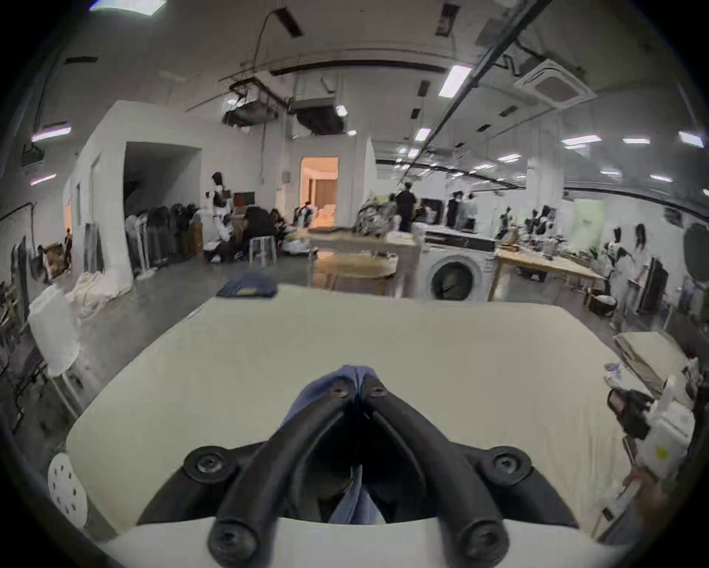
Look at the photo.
<question>What's the camera's distance to the surface at column 517, row 266 in centimeters? Just the number.</question>
<answer>139</answer>
<question>Estimate, in the real 3D scene, the distance from the surface at column 205, row 407 to the surface at column 288, row 270. In centimeters, please. Just the number.</question>
<answer>288</answer>
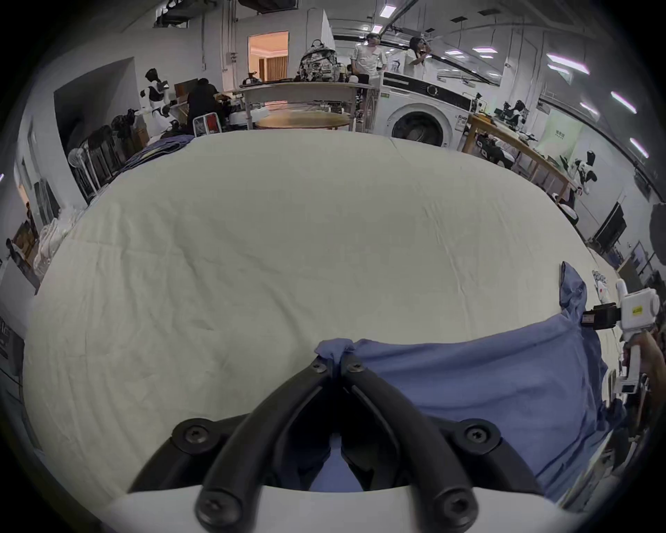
<question>What's the camera's distance to the surface at column 402, row 385 in centimeters? Just the number.</question>
<answer>13</answer>
<question>Estimate, in the real 3D scene, the distance from the surface at column 447, row 304 to the surface at column 201, row 330. In centimeters, please. Just the number.</question>
<answer>27</answer>
